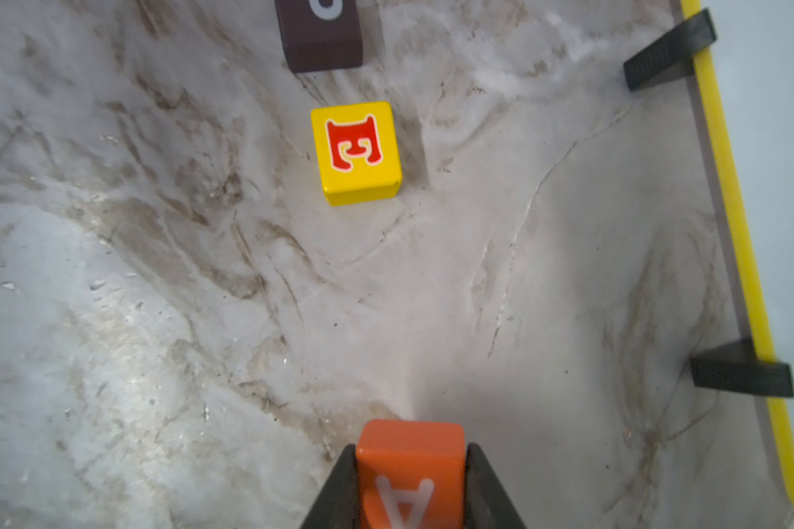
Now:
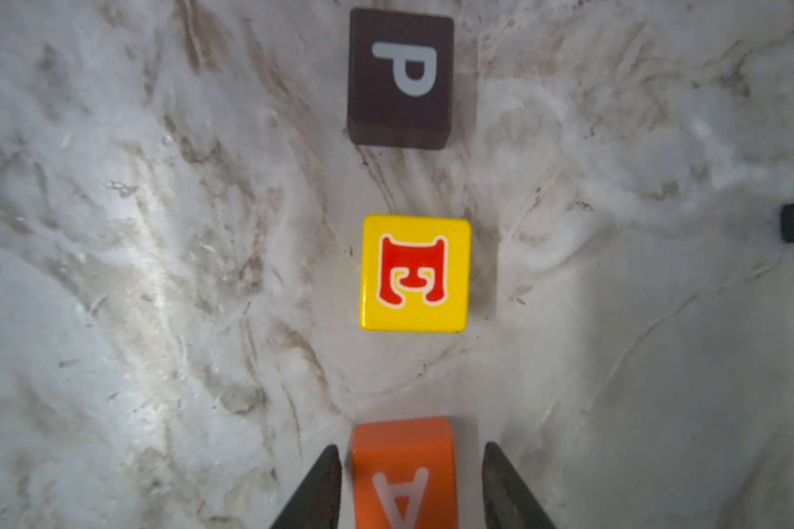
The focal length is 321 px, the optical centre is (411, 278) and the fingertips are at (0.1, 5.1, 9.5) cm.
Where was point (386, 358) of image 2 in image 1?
[353, 233]
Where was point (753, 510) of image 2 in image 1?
[652, 293]
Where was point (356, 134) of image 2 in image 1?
[293, 64]
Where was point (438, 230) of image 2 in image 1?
[366, 111]
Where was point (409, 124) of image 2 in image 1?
[330, 42]
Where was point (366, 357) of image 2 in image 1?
[337, 235]
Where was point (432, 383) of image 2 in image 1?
[392, 244]
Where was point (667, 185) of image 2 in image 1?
[537, 65]
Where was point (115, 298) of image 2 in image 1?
[125, 227]
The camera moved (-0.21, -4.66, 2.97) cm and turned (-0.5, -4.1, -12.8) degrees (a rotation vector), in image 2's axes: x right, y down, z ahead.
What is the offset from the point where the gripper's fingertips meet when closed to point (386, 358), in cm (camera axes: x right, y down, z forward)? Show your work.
Same point in image 1: (353, 233)
Lens distortion: small
Without the rotation = (353, 233) rotated by (0.5, 4.1, 12.8) degrees = (388, 221)
Shift in y = 221 - 358 = -137 px
Pixels from centre = 221 - 278 = -57 px
Depth = (focal length * move down - pixels from centre * move ahead) / shift = (321 * (-4.66) - (-57) * 2.97) / (-137) = (-1495.86 - (-169.29)) / (-137) = -1326.57 / (-137) = 9.7 cm
Right of the camera = (x - centre x) * depth / focal length = (386 - 411) * 9.7 / 321 = -0.8 cm
Down from the camera = (y - centre y) * depth / focal length = (358 - 278) * 9.7 / 321 = 2.4 cm
From the fingertips = (right, down, depth) - fingertips = (-0.8, 2.4, 9.7) - (0.1, 5.1, 9.5) = (-0.9, -2.7, 0.2) cm
Would closing now pinch that exact spot? no
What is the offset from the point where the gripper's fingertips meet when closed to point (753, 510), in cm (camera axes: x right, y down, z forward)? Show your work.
Same point in image 1: (652, 293)
Lens distortion: small
Without the rotation = (652, 293) rotated by (0.5, 4.1, 12.8) degrees = (680, 350)
Shift in y = 350 - 510 = -160 px
Pixels from centre = 350 - 278 = 72 px
Depth = (focal length * move down - pixels from centre * move ahead) / shift = (321 * (-4.66) - 72 * 2.97) / (-160) = (-1495.86 - 213.84) / (-160) = -1709.7 / (-160) = 10.7 cm
Right of the camera ~ 11.4 cm
Down from the camera ~ 7.2 cm
From the fingertips = (right, down, depth) - fingertips = (11.4, 7.2, 10.7) - (0.1, 5.1, 9.5) = (11.3, 2.1, 1.2) cm
Would closing now pinch that exact spot? no
